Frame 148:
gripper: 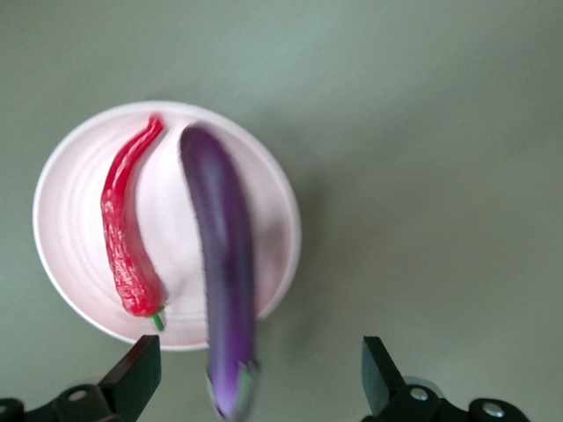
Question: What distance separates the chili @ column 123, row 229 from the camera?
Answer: 25.9 cm

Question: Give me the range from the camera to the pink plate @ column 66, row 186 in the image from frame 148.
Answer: 26.1 cm

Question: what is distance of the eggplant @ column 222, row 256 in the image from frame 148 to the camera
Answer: 23.9 cm

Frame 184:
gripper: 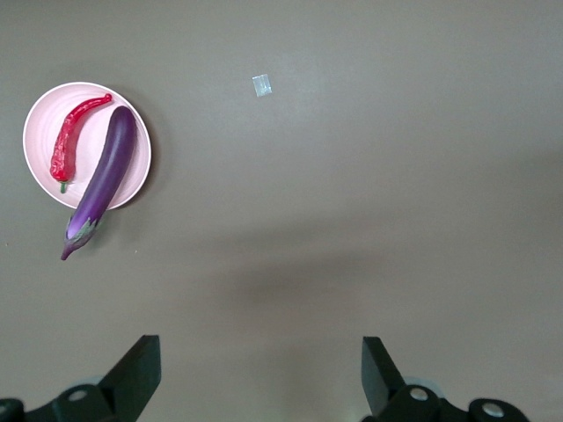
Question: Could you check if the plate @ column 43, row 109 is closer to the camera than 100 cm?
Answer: yes

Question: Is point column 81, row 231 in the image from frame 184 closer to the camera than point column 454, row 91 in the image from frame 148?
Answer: no

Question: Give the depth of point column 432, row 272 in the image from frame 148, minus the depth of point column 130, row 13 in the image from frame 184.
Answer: -20.8 cm

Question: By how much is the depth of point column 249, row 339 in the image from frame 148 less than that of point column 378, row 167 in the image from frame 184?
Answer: 29.5 cm

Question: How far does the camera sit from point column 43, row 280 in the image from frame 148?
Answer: 29.3 cm

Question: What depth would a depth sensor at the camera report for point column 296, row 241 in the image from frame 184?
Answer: 57.4 cm

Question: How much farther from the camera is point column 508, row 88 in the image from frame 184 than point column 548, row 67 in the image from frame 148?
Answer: 26.4 cm

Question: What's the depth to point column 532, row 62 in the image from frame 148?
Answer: 25.7 cm

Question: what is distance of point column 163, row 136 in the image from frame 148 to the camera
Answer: 25.8 cm

